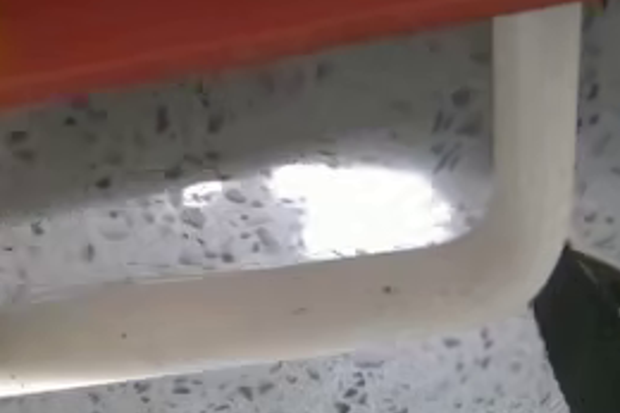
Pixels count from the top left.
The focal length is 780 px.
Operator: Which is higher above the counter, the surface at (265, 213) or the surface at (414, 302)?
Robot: surface at (414, 302)
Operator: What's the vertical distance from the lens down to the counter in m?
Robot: 0.135
